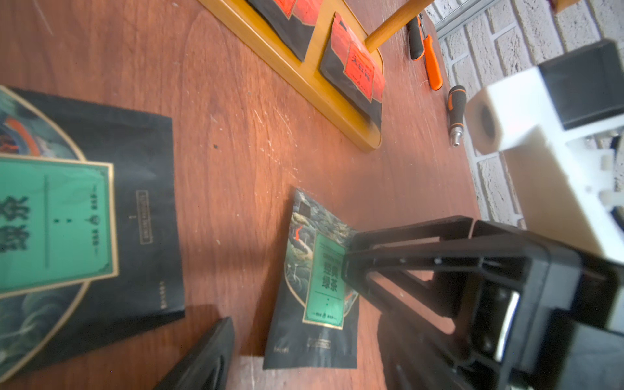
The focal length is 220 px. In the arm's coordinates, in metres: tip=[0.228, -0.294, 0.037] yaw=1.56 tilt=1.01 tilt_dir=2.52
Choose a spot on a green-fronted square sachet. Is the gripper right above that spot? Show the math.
Green-fronted square sachet: pixel (57, 201)
Spot straight below the gripper: (276, 316)
Offset right in the image ~ -0.086 m
Offset up in the image ~ 0.041 m
Image right, in the arm's axes = (cos(yaw), sin(yaw)) = (cos(1.56), sin(1.56)) = (0.011, 1.000)
Image up, in the arm's axes = (-sin(yaw), cos(yaw)) = (-1.000, 0.011)
Move = offset right * image right + offset up * image up = -0.086 * (0.011, 1.000) + 0.041 * (-1.000, 0.011) = (-0.042, -0.086) m
Target = tip + move = (0.228, -0.294) + (-0.042, -0.086) = (0.186, -0.380) m
Distance to move = sqrt((-0.042)**2 + (-0.086)**2) = 0.096 m
Lined up (within 0.02 m)? 0.096 >= 0.02, so no
